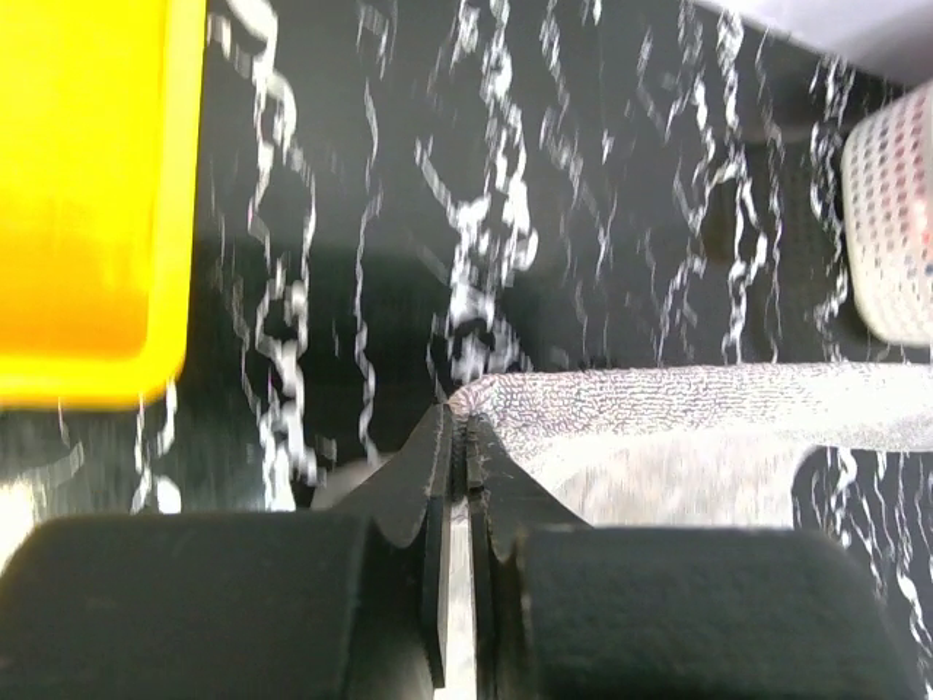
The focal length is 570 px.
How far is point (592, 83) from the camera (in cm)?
36.7
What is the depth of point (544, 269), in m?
0.339
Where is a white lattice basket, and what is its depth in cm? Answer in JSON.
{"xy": [889, 149], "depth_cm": 43.8}
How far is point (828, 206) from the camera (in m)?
0.478
